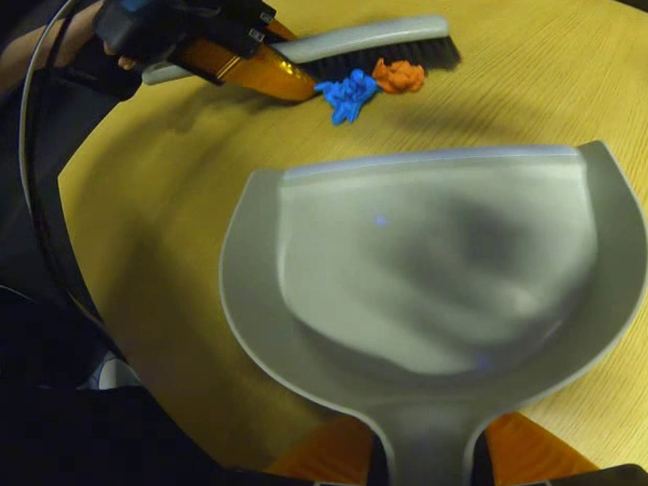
depth of the surface at (484, 139) (mm): 193
the surface at (585, 286) depth from viewpoint (mm): 125
dist the surface at (512, 142) to the surface at (444, 181) (mm): 64
